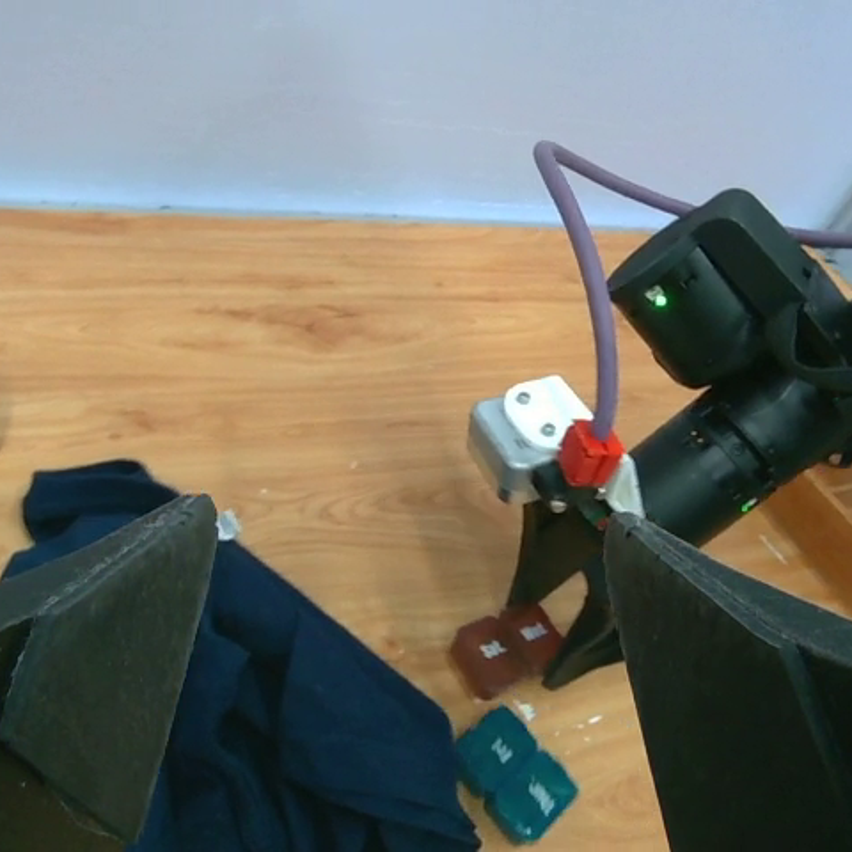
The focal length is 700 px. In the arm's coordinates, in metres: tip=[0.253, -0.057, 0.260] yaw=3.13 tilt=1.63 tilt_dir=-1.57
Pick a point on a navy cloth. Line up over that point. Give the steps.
Navy cloth: pixel (302, 749)
Where the gripper would land: (304, 798)
Error right in the image ≈ -0.004 m
Error up in the image ≈ 0.017 m
Image right, in the arm's axes = (cos(yaw), sin(yaw)) = (cos(3.13), sin(3.13)) = (-1.000, 0.012)
Image up, in the arm's axes = (-sin(yaw), cos(yaw)) = (-0.012, -1.000)
Move = error right × image right + error up × image up = -0.004 × (-1.000, 0.012) + 0.017 × (-0.012, -1.000) = (0.004, -0.017) m
New position = tip + move = (0.253, -0.057) + (0.004, -0.017) = (0.257, -0.074) m
Length of the move = √(0.004² + (-0.017)²) = 0.017 m
Lined up before moving (within 0.02 m)? 0.017 < 0.02, so yes
